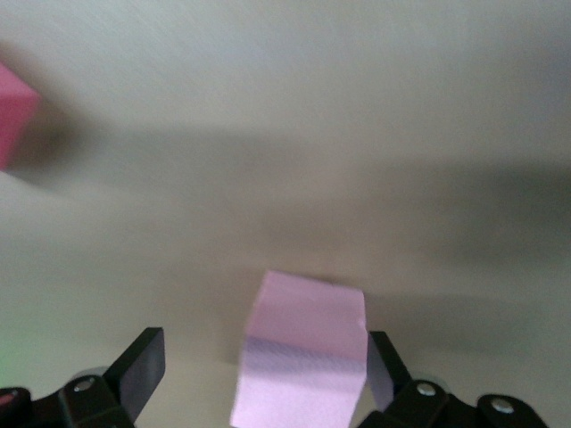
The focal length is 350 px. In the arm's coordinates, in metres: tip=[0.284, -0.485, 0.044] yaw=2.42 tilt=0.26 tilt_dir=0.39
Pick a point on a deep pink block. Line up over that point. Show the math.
Deep pink block: pixel (19, 98)
Where the gripper would land: (266, 348)
Error right in the picture ≈ -0.133 m
Error up in the picture ≈ 0.116 m
Picture right, in the arm's axes = (cos(yaw), sin(yaw)) = (cos(2.42), sin(2.42)) = (-0.751, 0.661)
Picture up, in the arm's axes = (-sin(yaw), cos(yaw)) = (-0.661, -0.751)
Move = error right · picture right + error up · picture up = -0.133 · (-0.751, 0.661) + 0.116 · (-0.661, -0.751) = (0.023, -0.175) m
Target = tip + move = (0.284, -0.485) + (0.023, -0.175) = (0.307, -0.660) m
Length of the move = √(0.023² + (-0.175)²) = 0.177 m
Lined up to begin with (within 0.02 m)? 0.177 ≥ 0.02, so no
